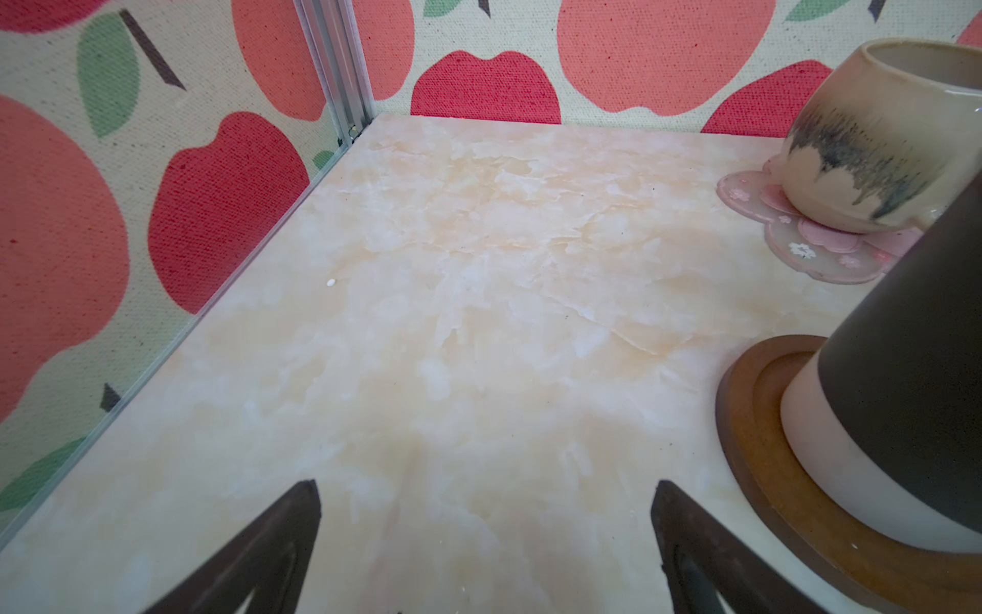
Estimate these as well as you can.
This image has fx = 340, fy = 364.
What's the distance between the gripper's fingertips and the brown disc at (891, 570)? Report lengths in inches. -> ~6.0 in.
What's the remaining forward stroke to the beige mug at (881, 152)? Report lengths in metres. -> ~0.141 m.
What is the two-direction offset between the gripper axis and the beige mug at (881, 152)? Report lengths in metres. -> Right by 0.224 m; up by 0.071 m.
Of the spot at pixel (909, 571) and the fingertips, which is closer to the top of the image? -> The fingertips.
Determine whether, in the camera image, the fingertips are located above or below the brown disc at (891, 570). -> Above.
